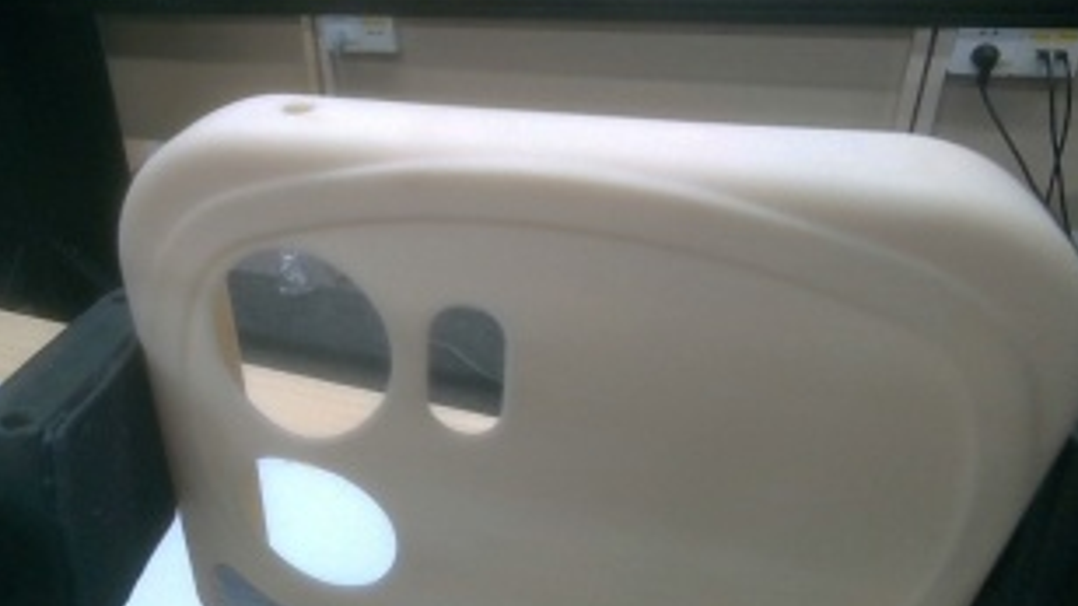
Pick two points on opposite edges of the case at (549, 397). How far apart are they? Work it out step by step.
True span ≈ 8.2 cm
Opposite edges: (153, 372), (1068, 430)
Span in pixels = √((1068 − 153)² + (430 − 372)²) = 917 px
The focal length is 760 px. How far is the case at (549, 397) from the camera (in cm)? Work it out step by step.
Depth = focal length × true span ÷ span in pixels = 760 × 8.2 ÷ 917 = 6.8 cm
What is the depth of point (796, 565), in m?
0.069
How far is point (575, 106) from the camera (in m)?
1.563
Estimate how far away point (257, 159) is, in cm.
6.8
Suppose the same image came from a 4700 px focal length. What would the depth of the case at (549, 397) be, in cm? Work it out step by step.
Depth = focal length × true span ÷ span in pixels = 4700 × 8.2 ÷ 917 = 42.0 cm
